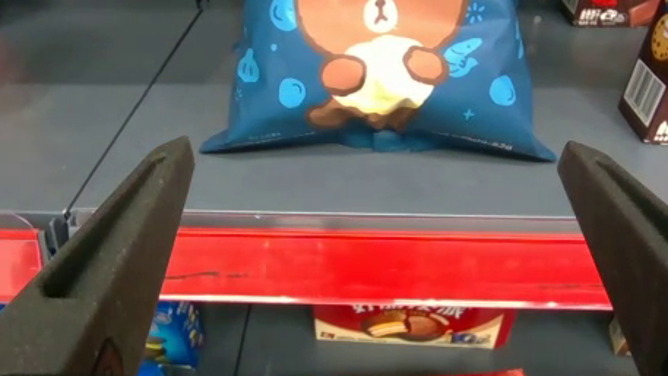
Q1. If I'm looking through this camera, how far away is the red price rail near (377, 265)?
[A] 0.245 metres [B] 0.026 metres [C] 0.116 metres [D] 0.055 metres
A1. A

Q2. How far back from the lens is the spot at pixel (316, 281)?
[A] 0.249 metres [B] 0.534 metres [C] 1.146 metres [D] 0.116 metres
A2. A

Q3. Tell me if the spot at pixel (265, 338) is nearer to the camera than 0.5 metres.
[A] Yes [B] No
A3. B

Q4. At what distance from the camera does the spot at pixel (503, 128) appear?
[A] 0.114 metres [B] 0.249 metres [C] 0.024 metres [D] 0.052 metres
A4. B

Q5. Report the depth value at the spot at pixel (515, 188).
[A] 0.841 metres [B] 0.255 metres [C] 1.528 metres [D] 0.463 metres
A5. B

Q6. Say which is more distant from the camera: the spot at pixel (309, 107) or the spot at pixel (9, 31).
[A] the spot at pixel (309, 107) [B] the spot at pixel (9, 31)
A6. B

